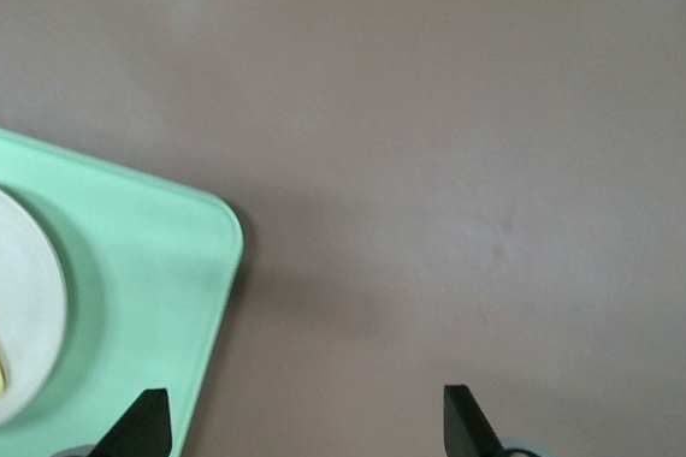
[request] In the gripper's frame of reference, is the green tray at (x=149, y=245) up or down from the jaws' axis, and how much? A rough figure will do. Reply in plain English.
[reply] Offset is 0.02 meters up.
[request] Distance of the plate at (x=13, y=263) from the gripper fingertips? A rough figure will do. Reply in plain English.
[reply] About 0.31 meters straight-line.
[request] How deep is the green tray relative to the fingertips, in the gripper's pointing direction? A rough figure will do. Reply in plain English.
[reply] Still 0.20 meters.
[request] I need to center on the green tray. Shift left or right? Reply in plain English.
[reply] It's left for the green tray.
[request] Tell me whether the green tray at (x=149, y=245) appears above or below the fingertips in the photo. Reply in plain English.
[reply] The green tray at (x=149, y=245) appears above the fingertips in the photo.
